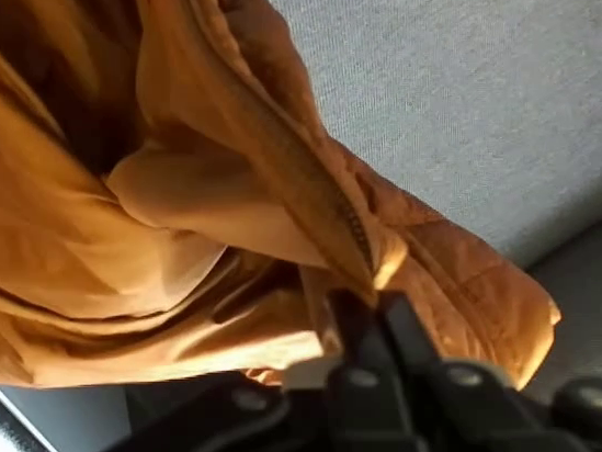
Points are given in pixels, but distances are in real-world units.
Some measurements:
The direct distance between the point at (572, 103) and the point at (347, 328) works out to 106.9 centimeters.
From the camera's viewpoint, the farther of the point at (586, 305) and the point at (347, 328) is the point at (586, 305).
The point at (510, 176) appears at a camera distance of 118.7 centimeters.
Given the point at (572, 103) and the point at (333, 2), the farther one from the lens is the point at (572, 103).
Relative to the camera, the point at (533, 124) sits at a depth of 114.1 centimeters.
